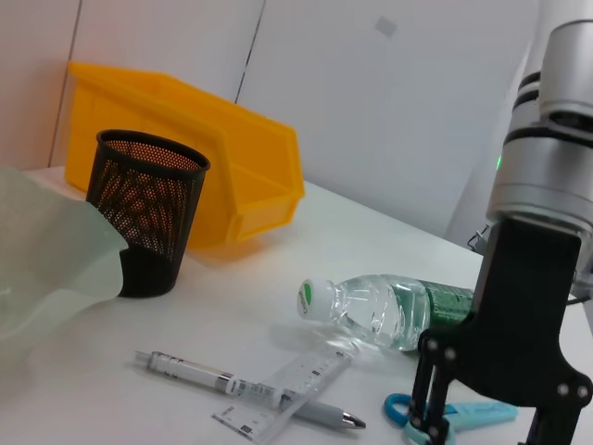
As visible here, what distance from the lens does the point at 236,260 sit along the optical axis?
0.543 metres

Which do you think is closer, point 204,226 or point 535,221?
point 535,221

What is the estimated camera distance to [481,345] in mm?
286

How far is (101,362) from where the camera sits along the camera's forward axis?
1.122ft

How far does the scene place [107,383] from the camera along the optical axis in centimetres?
32.6

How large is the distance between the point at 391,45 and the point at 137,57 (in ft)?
1.304

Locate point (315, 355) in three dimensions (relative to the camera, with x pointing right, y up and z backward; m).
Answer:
(0.019, -0.097, -0.419)

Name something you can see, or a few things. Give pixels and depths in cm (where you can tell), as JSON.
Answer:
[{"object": "pen", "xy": [243, 391], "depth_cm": 34.7}, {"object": "clear ruler", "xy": [285, 391]}]

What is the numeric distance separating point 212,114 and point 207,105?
0.041 feet

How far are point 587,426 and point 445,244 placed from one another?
398 mm

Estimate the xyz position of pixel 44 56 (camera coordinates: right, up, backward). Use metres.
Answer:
(-0.235, 0.162, -0.547)

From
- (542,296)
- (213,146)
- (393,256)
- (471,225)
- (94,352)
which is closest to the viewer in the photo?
(542,296)

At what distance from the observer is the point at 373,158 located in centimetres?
92.4

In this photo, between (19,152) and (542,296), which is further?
(19,152)

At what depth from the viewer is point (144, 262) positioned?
412 mm

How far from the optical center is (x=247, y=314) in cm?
45.2

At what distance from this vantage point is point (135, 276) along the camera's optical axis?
412mm

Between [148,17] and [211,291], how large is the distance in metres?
0.372
